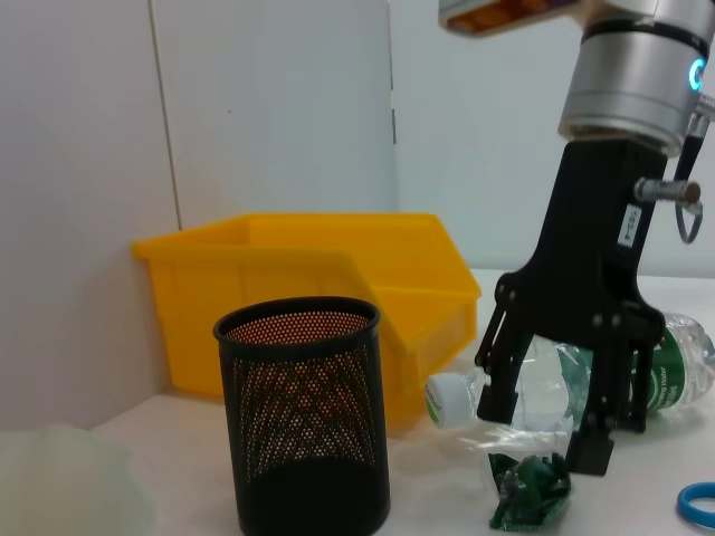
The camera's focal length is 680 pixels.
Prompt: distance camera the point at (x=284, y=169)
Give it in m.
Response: 0.655 m.

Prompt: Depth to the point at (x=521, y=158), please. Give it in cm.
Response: Depth: 79.1 cm.

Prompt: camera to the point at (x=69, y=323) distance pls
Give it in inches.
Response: The depth is 17.8 in.

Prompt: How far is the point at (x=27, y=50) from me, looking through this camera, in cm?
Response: Close to 41.6 cm.

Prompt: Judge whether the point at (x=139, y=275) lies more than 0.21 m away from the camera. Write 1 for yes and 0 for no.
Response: 1

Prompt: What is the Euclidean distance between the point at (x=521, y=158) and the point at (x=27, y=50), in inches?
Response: approx 21.4 in

